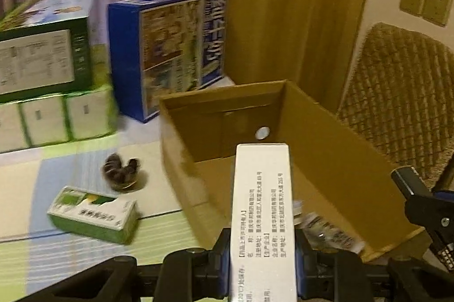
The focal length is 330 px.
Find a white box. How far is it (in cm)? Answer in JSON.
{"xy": [264, 287], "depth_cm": 11.6}
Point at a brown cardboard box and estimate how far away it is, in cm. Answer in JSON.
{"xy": [340, 177], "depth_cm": 47.0}
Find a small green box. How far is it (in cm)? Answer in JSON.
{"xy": [96, 215], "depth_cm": 38.0}
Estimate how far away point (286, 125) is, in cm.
56.9
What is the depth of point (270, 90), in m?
0.53
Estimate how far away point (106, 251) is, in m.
0.38
